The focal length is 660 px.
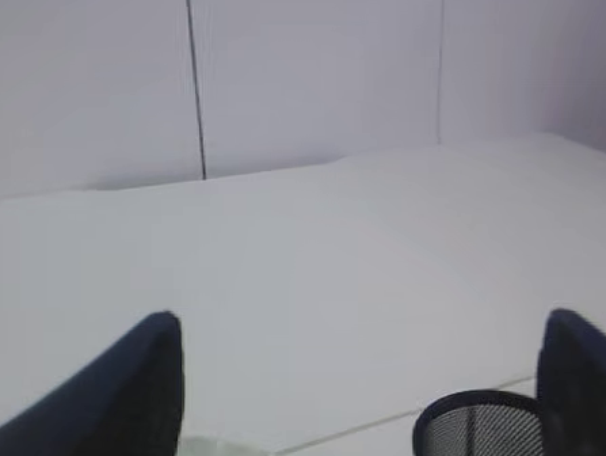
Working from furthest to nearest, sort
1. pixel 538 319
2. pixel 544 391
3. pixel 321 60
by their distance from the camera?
pixel 321 60 → pixel 538 319 → pixel 544 391

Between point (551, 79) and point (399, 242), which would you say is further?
point (551, 79)

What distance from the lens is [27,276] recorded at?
679 millimetres

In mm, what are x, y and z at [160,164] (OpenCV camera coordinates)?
(-187, -84, 892)

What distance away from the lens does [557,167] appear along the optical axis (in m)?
0.946

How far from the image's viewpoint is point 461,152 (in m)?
1.012

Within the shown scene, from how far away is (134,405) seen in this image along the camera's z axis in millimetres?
100

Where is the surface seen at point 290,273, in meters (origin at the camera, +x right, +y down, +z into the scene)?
(-0.012, 0.045, 0.670)

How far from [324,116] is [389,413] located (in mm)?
541

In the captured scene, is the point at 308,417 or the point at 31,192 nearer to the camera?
the point at 308,417

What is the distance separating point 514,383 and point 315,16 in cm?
55.4

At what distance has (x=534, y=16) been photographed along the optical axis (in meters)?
0.969

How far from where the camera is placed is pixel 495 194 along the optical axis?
2.790 ft

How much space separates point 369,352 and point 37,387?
25.0 cm

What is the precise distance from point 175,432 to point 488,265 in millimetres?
593

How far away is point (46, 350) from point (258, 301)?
0.176 metres

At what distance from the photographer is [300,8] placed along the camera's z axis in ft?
2.804

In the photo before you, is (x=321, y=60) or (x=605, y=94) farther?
(x=605, y=94)

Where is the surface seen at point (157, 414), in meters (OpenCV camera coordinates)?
(-0.023, 0.029, 0.109)

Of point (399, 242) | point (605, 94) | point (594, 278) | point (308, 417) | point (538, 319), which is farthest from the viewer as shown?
point (605, 94)

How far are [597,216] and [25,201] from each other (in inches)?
27.64

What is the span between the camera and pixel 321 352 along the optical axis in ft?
1.788

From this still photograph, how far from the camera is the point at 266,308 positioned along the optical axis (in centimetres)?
61.0
